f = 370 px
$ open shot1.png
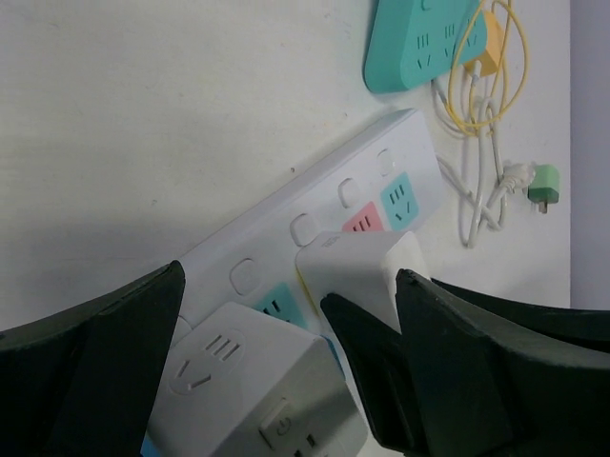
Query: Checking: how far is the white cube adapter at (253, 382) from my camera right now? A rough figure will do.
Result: 5 in
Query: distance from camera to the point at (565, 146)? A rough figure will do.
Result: 24 in
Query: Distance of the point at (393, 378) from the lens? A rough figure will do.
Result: 7 in
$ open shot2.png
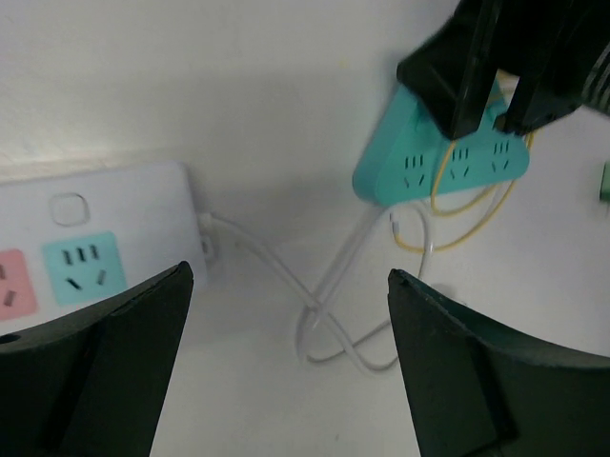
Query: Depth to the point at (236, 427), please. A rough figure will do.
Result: 11 in
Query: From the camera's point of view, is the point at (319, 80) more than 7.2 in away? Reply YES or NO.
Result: YES
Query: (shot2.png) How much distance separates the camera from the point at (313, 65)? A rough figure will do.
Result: 10 in
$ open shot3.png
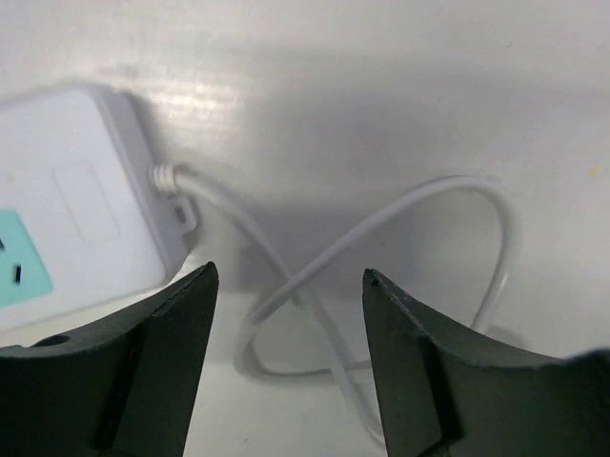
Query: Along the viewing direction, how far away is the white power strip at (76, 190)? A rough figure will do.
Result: 5 in
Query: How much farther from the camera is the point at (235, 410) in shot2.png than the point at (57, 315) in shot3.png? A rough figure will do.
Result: 5 in
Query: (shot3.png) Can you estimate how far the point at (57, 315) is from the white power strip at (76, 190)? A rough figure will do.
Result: 2 in
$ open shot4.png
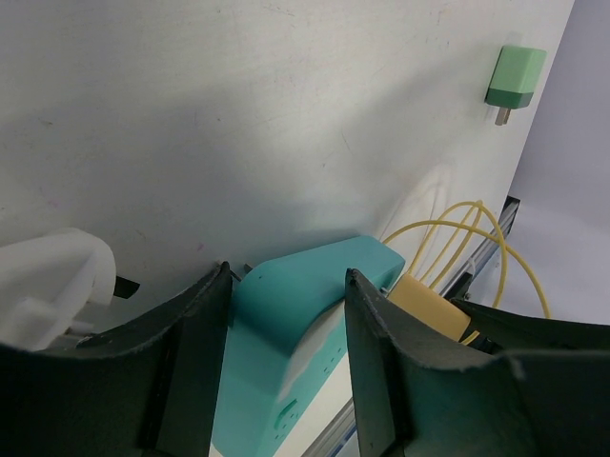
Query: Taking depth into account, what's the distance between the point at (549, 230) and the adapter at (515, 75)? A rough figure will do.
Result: 17 in
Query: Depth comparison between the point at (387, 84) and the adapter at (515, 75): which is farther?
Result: The adapter at (515, 75)
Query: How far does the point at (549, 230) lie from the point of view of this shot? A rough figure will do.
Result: 25 in
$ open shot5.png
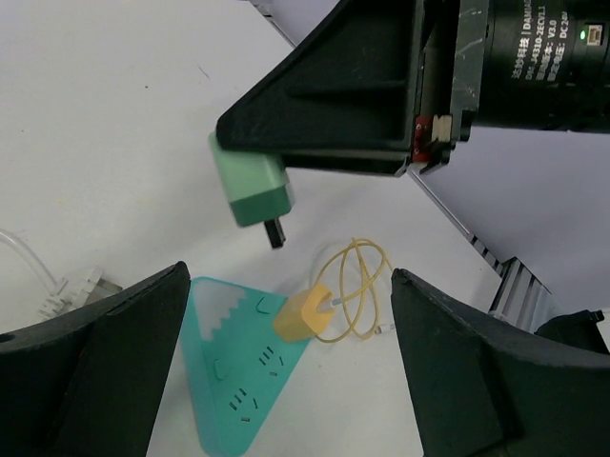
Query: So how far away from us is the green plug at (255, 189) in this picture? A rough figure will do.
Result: 7 in
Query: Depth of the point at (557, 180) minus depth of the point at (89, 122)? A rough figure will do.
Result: 9 in
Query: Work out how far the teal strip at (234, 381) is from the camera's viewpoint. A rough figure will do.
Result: 11 in
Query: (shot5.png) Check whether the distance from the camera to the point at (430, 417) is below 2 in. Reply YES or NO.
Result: NO
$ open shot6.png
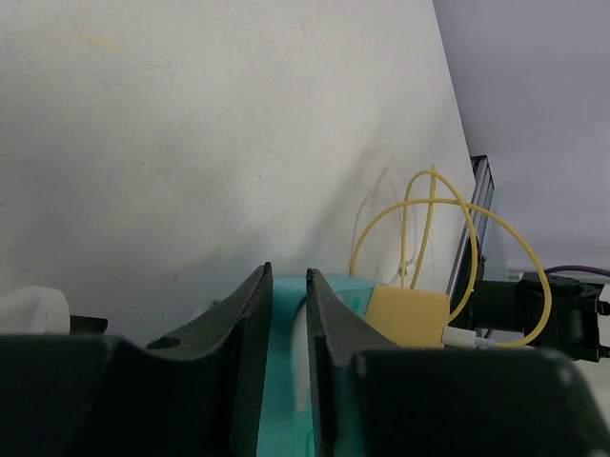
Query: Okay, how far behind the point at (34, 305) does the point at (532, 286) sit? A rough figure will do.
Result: 12 in
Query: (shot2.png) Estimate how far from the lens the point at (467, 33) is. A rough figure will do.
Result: 8 in
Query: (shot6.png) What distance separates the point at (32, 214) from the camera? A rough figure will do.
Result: 5 in
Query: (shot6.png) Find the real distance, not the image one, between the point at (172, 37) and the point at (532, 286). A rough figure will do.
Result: 17 in
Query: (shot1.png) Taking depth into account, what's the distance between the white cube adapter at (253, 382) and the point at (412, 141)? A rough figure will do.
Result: 8 in
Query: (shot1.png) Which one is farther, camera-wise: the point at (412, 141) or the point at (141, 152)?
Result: The point at (412, 141)
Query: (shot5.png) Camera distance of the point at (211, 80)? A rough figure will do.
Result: 21 in
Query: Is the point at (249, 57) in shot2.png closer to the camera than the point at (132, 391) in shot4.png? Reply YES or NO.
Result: NO
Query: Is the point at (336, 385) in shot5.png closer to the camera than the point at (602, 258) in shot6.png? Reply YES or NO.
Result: YES
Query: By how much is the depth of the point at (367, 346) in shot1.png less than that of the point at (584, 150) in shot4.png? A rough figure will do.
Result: 14 in
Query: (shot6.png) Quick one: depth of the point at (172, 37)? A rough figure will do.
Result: 6 in
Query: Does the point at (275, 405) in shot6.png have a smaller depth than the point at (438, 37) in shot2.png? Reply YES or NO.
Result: YES
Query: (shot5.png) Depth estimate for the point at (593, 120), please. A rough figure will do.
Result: 6 in
